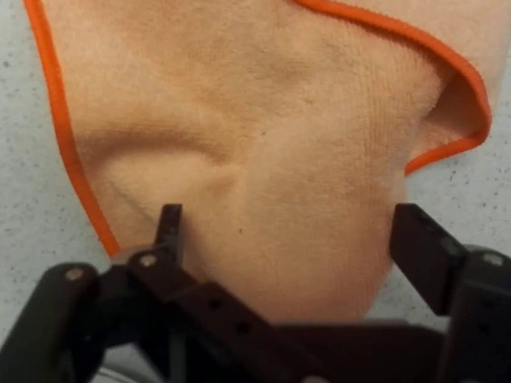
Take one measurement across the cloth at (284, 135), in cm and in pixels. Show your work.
Actual span ≈ 17.1 cm
Endpoints: (56, 135), (486, 135)
Apparent span = 486 - 56 = 430 px
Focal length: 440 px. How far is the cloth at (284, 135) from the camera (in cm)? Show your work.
Depth = focal length × actual span / apparent span = 440 × 17.1 / 430 = 17.5 cm
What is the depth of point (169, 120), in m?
0.168
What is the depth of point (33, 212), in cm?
19.1
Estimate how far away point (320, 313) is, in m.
0.177
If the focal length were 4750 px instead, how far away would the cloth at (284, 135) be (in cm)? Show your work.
Depth = focal length × actual span / apparent span = 4750 × 17.1 / 430 = 188.9 cm
